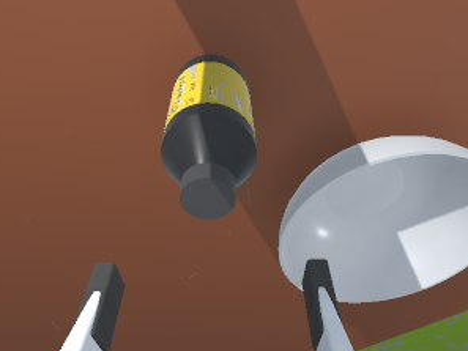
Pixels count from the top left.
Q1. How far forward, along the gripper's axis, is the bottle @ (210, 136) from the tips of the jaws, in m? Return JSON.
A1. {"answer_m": 0.081}

